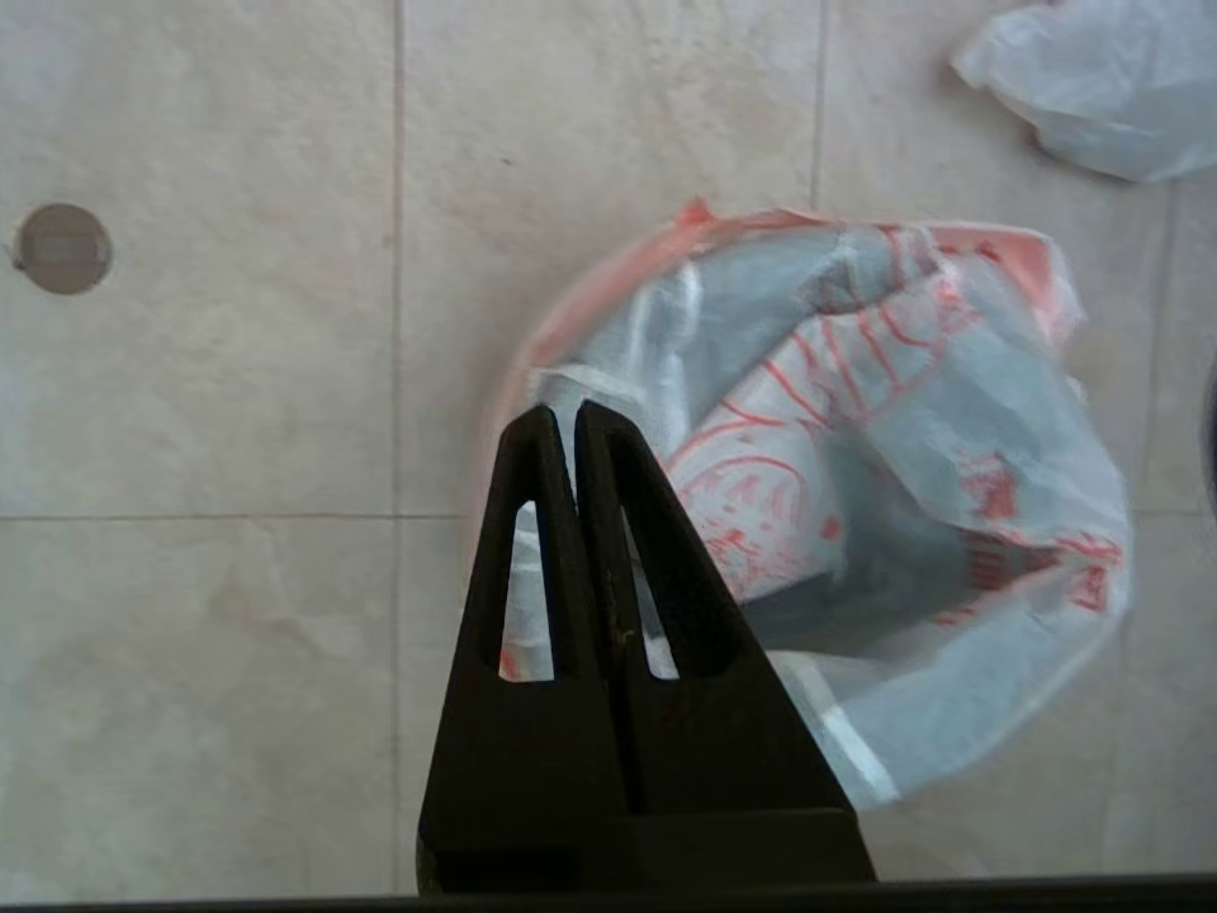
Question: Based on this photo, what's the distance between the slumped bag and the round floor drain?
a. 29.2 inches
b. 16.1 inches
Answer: a

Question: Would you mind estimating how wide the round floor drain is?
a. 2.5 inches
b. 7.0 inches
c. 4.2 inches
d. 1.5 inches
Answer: a

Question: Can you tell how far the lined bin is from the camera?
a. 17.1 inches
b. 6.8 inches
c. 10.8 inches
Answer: a

